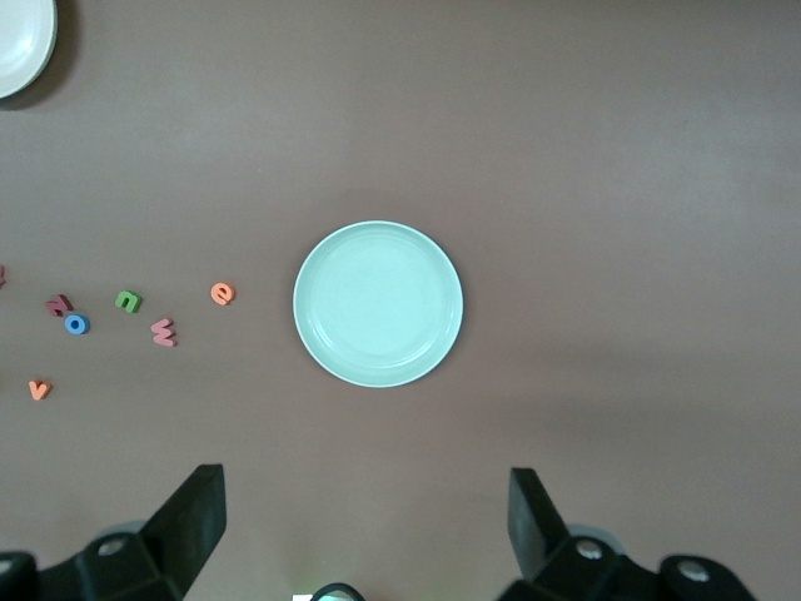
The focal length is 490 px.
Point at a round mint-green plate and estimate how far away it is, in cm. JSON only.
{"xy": [377, 307], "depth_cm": 58.8}
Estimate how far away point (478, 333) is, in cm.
59.5
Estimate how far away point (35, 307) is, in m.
0.607
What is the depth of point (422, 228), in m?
0.574
